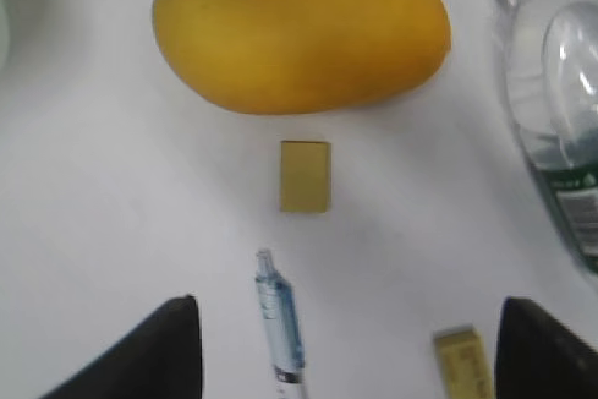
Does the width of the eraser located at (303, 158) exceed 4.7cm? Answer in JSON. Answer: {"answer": false}
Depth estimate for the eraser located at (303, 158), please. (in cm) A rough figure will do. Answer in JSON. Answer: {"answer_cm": 27}
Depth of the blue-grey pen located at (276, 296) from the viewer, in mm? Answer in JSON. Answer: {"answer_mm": 281}
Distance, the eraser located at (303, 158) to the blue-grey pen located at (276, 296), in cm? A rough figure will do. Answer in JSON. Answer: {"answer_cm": 7}
